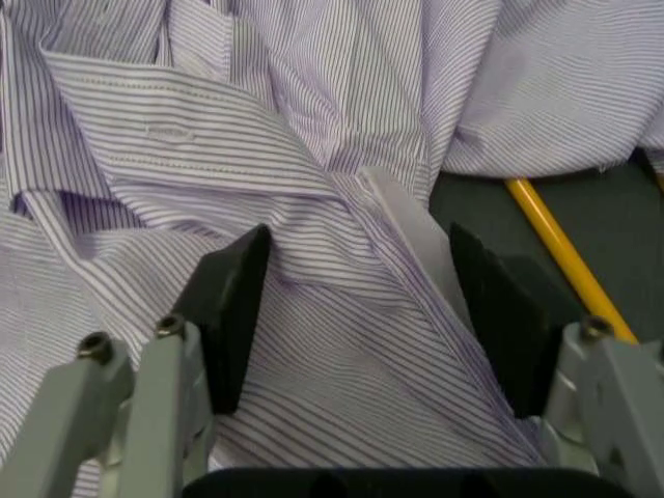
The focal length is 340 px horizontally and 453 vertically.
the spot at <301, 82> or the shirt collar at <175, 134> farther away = The spot at <301, 82>
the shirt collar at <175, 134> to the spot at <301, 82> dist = 0.06 metres
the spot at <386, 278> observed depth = 0.15 metres
